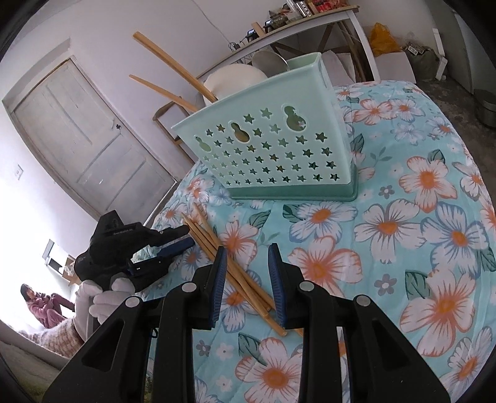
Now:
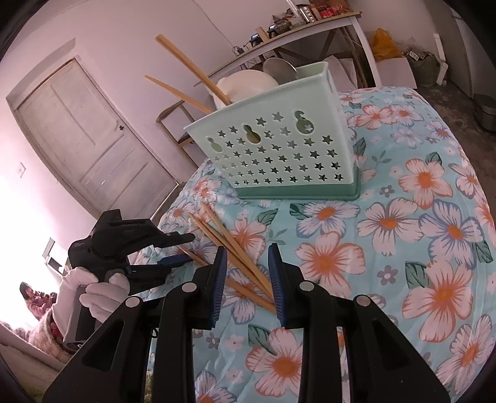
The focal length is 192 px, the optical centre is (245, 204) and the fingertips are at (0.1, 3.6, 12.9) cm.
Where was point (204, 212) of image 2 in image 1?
[196, 214]
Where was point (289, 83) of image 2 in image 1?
[277, 75]
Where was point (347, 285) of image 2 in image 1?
[342, 295]
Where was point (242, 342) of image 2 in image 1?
[232, 351]
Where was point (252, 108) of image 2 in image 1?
[238, 104]
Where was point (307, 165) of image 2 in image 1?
[300, 164]
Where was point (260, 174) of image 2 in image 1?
[251, 174]
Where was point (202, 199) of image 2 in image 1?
[195, 200]
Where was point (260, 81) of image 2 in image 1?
[249, 75]
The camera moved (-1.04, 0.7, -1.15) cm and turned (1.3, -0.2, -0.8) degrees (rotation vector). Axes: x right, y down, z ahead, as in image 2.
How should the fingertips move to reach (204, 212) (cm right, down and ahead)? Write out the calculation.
Match in image 1: (196, 214)
Lens distortion: small
With the camera's turn undone = (196, 214) rotated by (-1.3, 0.2, 0.8) degrees = (196, 218)
Disparity in x = 196 - 204 = -8 px, too small to triangulate
Estimated depth ~ 31.7 cm
Right of the camera = (x - centre x) * depth / focal length = (204 - 245) * 31.7 / 192 = -6.8 cm
Down from the camera = (y - centre y) * depth / focal length = (212 - 204) * 31.7 / 192 = 1.3 cm
From the fingertips = (right, down, depth) - fingertips = (-6.8, 1.3, 31.7) - (0.1, 3.6, 12.9) = (-6.9, -2.3, 18.8) cm
Between the fingers? no
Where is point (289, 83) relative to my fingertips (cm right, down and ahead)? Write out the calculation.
Match in image 1: (277, 75)
Lens distortion: too large to triangulate
Estimated depth ~ 12.5 cm
Right of the camera ~ 3.4 cm
Down from the camera ~ -9.5 cm
From the fingertips = (right, down, depth) - fingertips = (3.4, -9.5, 12.5) - (0.1, 3.6, 12.9) = (3.3, -13.1, -0.4) cm
Between the fingers? no
